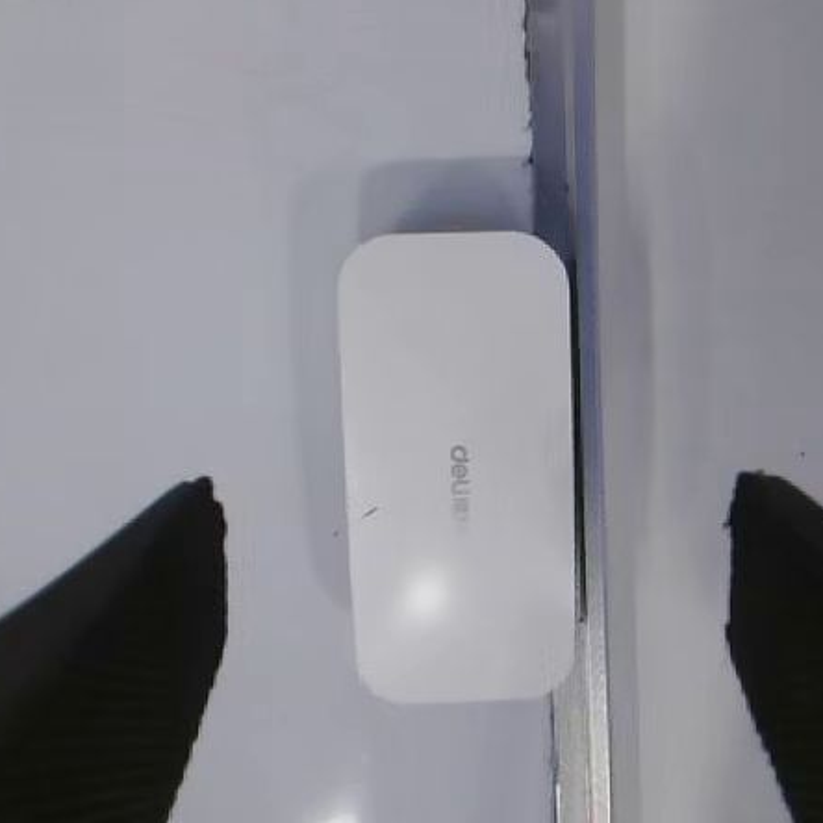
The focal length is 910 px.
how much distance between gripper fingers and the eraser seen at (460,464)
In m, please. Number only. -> 0.122
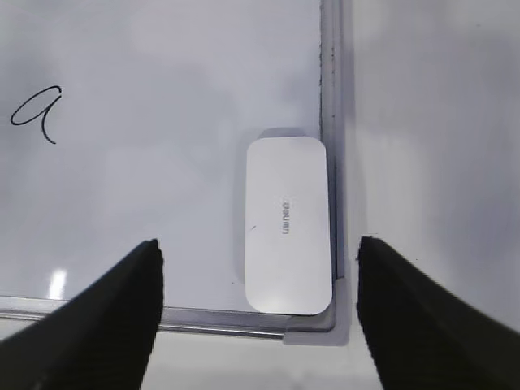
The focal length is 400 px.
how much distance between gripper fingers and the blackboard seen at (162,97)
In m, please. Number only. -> 0.279
